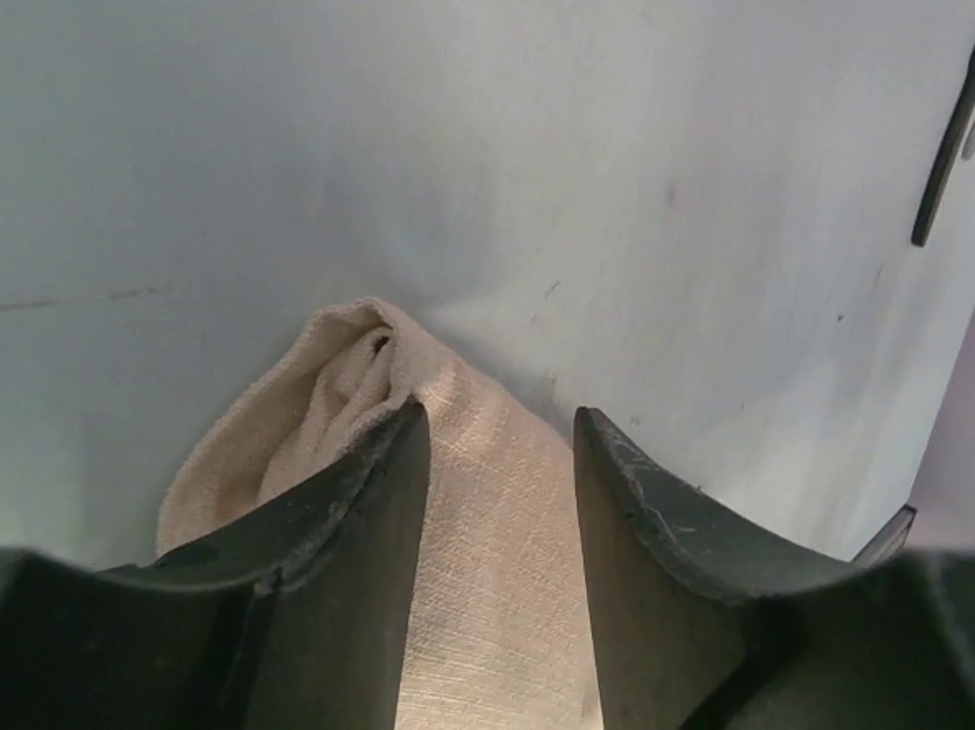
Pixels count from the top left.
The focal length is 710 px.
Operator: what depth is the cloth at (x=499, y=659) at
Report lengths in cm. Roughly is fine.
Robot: 18 cm.
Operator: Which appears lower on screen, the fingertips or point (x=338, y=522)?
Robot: Point (x=338, y=522).
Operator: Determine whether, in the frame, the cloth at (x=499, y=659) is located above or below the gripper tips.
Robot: Below.
